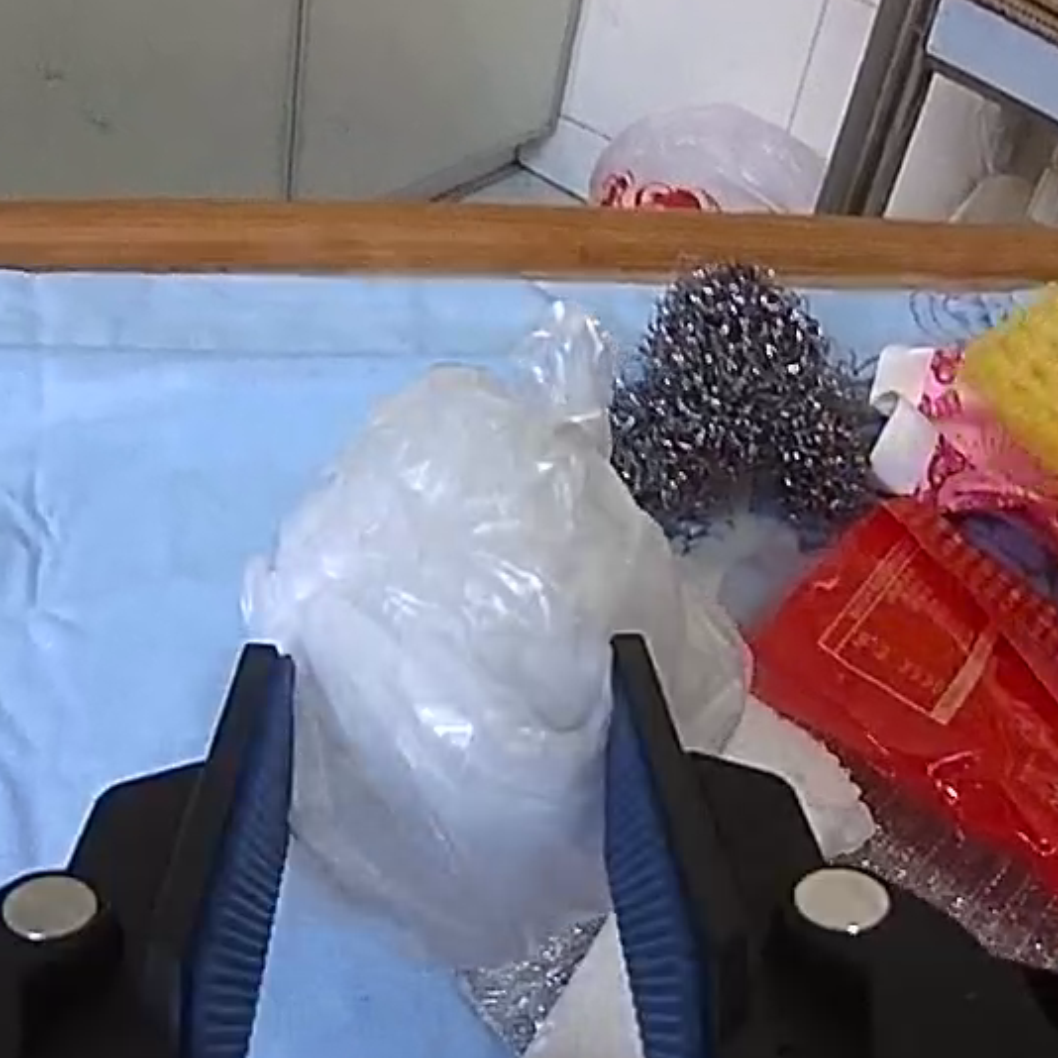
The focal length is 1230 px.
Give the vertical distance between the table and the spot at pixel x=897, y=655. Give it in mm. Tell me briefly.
It's 34 millimetres up.
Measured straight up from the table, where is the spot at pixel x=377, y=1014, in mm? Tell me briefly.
It's 0 millimetres up.
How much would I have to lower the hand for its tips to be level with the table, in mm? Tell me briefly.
The drop is 89 millimetres.
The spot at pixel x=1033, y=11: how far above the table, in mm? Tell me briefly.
Its height is 28 millimetres.
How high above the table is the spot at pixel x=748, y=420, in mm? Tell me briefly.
Its height is 30 millimetres.
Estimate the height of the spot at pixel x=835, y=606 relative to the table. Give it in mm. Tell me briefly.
Its height is 34 millimetres.
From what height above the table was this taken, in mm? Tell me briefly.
The camera is at 201 millimetres.
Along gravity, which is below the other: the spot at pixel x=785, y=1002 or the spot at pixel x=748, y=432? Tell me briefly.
The spot at pixel x=748, y=432 is lower.
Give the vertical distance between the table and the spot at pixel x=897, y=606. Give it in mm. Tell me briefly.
Its height is 35 millimetres.
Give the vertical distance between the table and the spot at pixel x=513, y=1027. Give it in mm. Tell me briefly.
It's 0 millimetres up.
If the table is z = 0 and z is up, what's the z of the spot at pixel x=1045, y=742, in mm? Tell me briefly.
It's 30 millimetres up.
